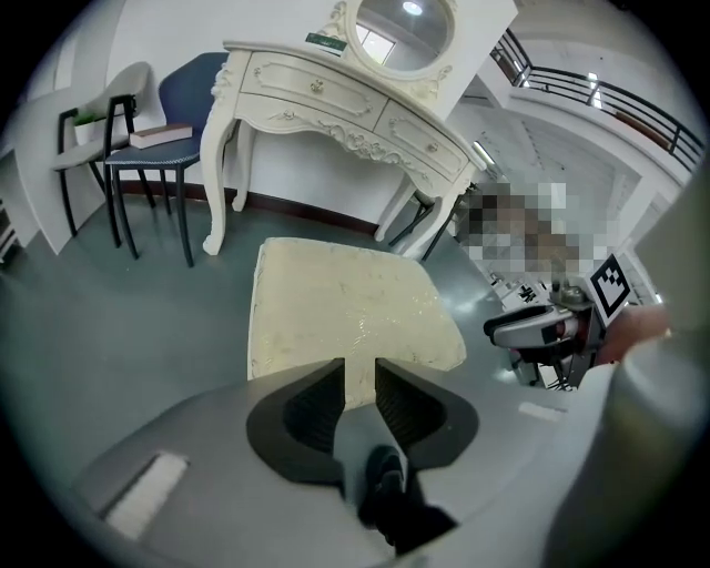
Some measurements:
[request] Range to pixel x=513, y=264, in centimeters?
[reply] Approximately 210.4 cm.
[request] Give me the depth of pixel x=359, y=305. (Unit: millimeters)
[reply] Somewhere near 223 mm.
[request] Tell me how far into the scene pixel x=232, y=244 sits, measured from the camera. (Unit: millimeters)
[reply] The depth is 667 mm.
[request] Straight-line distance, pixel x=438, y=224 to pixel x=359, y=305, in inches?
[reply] 27.7 in or so.
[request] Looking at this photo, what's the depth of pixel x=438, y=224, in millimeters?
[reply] Around 730 mm.
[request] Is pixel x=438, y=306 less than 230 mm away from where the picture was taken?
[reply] No
